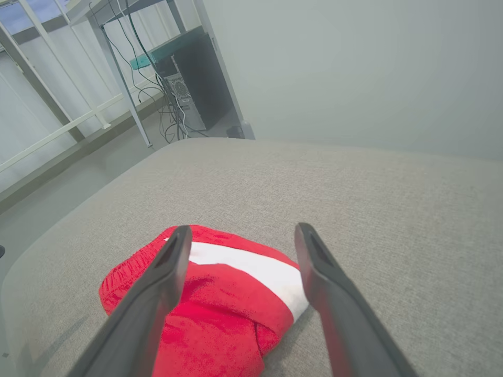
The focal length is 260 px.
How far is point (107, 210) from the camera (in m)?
0.476
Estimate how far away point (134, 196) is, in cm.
48.3
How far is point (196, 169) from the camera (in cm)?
48.7
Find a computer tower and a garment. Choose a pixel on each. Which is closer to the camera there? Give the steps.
Computer tower: pixel (189, 69), depth ≈ 110.0 cm
Garment: pixel (243, 302), depth ≈ 18.2 cm
Compare the depths: 18.2 < 110.0
Answer: garment
